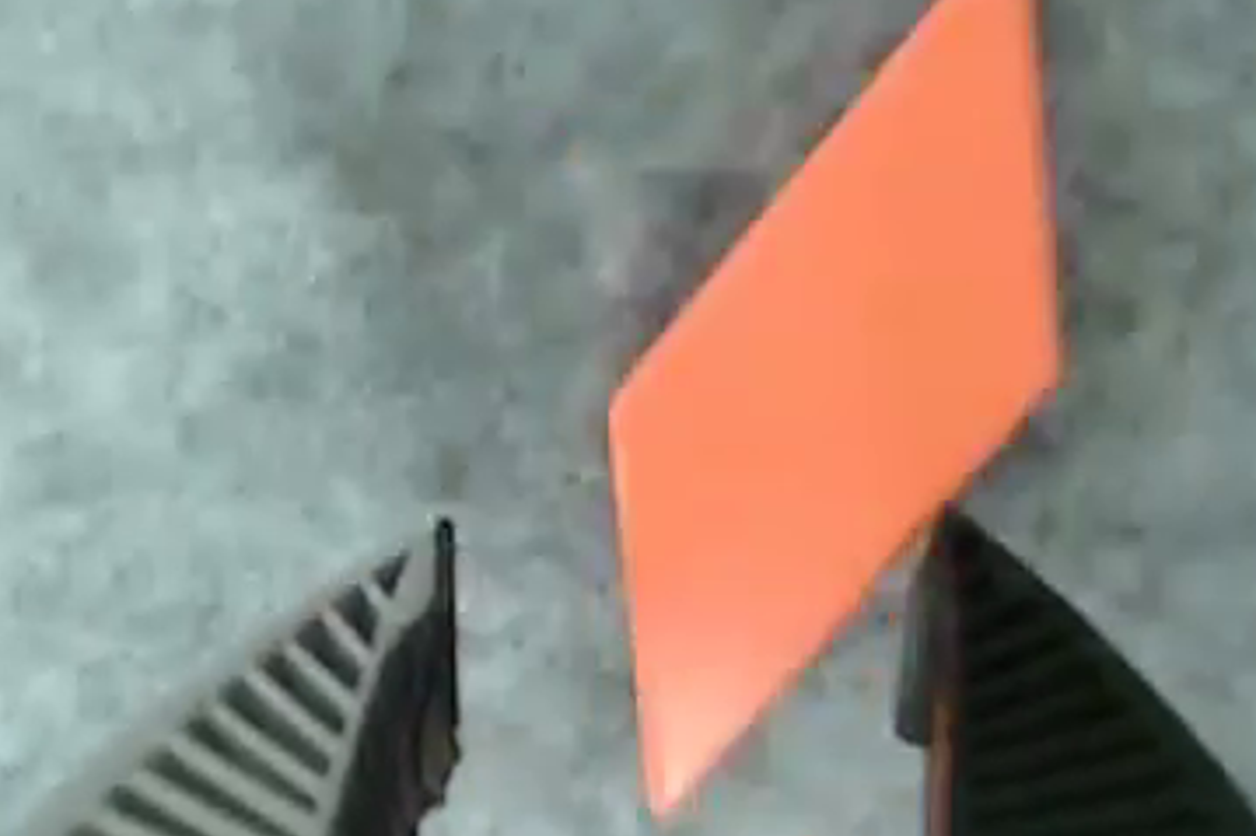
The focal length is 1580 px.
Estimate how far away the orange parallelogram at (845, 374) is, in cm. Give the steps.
Physical size ≈ 2.6 cm
Endpoints: (718, 270), (969, 477)
Apparent size = sqrt((969 - 718)^2 + (477 - 270)^2) = 325 px
Distance = focal length * physical size / apparent size = 1580 * 2.6 / 325 = 12.6 cm
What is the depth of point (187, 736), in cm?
9.8
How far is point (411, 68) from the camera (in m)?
0.128
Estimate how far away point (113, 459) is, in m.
0.138
